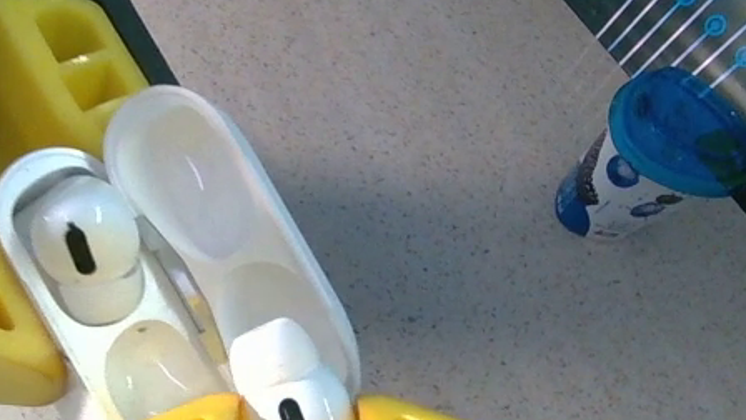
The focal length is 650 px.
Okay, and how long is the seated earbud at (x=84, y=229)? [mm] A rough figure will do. 22 mm
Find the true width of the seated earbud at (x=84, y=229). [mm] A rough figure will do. 14 mm
